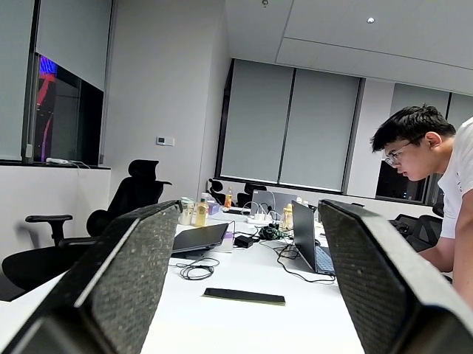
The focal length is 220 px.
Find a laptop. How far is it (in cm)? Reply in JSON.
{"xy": [311, 246], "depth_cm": 83.7}
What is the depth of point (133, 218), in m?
0.068
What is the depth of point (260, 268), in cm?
79.2
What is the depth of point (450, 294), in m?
0.046
